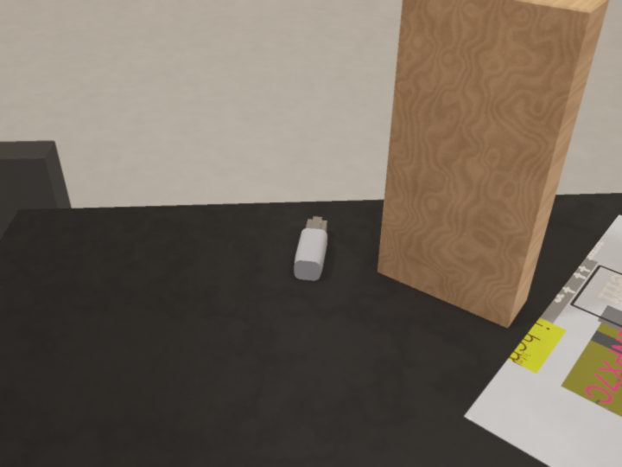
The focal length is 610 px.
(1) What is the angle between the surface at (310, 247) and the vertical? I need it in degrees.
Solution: 90
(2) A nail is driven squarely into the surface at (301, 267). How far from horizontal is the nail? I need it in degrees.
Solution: 0
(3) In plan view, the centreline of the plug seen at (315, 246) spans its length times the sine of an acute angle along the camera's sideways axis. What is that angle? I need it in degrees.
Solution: 7
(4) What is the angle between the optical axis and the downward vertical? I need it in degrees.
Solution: 55
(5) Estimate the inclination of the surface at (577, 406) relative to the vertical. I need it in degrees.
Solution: 90
